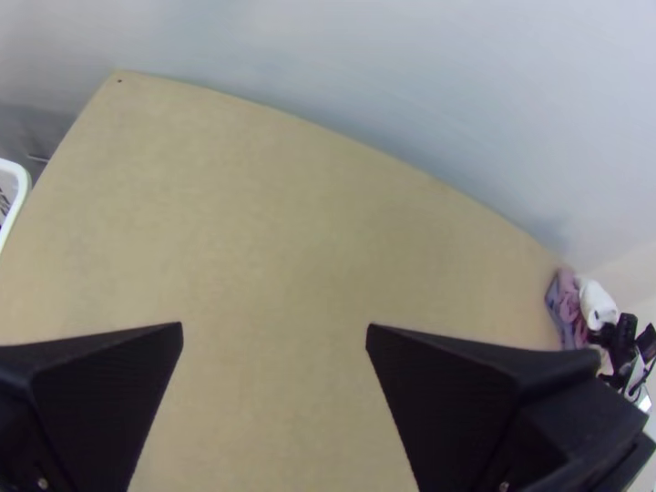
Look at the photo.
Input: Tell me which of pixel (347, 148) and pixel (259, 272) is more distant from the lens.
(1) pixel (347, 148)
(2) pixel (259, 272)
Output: (1)
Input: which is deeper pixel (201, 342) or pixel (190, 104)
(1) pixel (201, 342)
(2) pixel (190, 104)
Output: (2)
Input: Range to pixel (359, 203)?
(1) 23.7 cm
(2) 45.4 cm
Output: (2)
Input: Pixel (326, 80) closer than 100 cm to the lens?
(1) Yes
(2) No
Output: (1)
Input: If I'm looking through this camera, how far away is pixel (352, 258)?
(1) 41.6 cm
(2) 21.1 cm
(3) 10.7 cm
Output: (1)
